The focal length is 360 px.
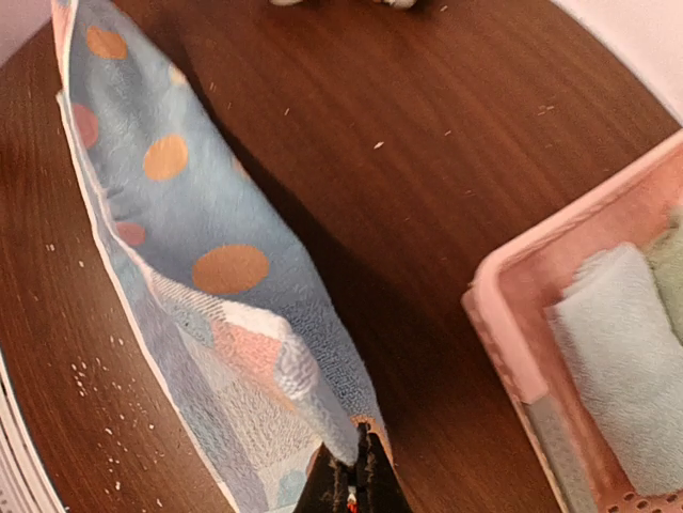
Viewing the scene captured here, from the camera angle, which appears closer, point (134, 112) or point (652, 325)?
point (652, 325)

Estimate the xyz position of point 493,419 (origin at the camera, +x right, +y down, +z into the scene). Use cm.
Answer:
(9.5, 10.6, 20.4)

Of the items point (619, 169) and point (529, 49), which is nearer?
point (619, 169)

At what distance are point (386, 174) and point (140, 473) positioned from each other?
292 mm

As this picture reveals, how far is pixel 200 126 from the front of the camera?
261 mm

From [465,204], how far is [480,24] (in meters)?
0.196

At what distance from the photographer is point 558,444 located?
12.3 centimetres

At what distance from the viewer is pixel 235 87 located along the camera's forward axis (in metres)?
0.281

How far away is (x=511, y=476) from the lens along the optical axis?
0.192m

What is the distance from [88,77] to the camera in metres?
0.229

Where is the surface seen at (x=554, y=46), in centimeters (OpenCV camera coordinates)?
(20.1, -20.1, 27.1)

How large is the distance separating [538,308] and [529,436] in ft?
0.281

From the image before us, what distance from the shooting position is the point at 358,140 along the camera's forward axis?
0.258 metres

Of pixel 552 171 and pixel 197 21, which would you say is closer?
pixel 552 171

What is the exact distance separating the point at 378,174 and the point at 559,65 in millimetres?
213

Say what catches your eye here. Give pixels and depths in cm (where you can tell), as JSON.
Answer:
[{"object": "pink lattice basket", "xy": [496, 310], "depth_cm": 14.0}, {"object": "pale blue rolled towel", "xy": [619, 374], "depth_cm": 16.2}, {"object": "greenish towel", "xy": [670, 251]}]

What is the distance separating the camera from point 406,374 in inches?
8.50

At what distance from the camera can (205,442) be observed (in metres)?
0.198
